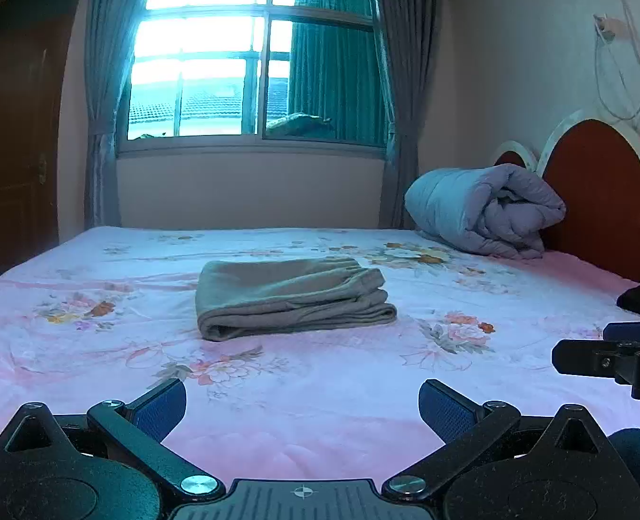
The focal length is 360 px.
(1) depth from camera for the pink floral bed sheet at (65, 348)
Tell me briefly. It may not be in the frame, in which case answer "not visible".
Solution: Approximately 14 in.
(2) Which sits in front relative to the camera, the point at (157, 399) or the point at (130, 326)? Tell me briefly.
Solution: The point at (157, 399), it seems.
(3) camera-to-point at (495, 63) minus camera-to-point at (445, 423)? Tell me briefly.
Solution: Around 59 in deeper.
(4) Check whether the camera can see a rolled grey-blue duvet. Answer yes or no.
Solution: Yes.
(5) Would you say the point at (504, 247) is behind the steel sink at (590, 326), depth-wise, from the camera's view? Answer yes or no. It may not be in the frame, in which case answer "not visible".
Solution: not visible
